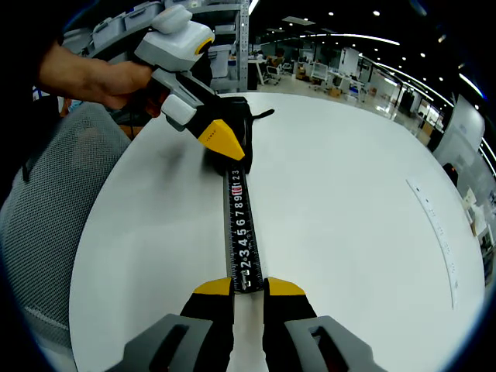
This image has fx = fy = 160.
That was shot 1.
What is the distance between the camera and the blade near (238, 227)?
About 13.8 cm
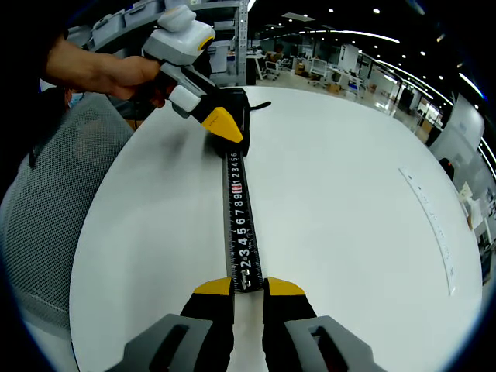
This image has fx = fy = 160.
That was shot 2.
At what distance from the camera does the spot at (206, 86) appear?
About 19.9 cm
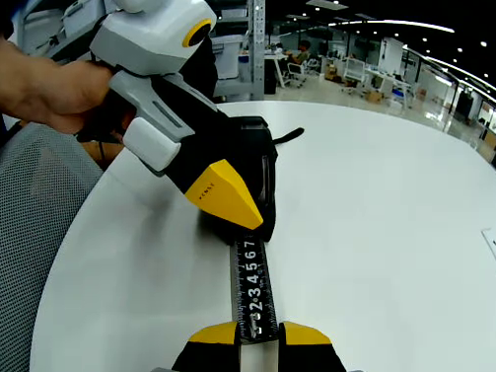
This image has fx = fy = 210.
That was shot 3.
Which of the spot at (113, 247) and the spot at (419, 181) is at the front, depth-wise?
The spot at (113, 247)
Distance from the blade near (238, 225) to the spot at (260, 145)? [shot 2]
About 14.9 cm
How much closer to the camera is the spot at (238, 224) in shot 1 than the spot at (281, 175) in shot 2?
6.4 cm
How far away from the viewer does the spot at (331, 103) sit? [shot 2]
About 43.9 cm
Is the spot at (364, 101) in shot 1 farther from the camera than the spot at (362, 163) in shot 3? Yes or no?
Yes
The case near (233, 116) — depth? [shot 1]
About 16.7 cm
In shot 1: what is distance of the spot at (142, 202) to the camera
About 17.5 cm
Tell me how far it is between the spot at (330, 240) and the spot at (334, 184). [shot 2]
About 8.6 cm
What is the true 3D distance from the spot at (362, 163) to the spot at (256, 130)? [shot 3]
About 19.7 cm
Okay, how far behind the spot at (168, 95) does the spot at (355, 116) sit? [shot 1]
About 29.0 cm
